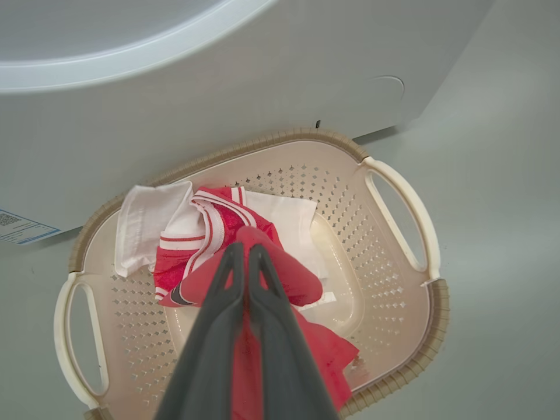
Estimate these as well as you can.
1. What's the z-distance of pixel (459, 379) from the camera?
345 mm
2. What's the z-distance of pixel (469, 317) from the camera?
371 mm
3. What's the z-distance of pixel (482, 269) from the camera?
388 mm
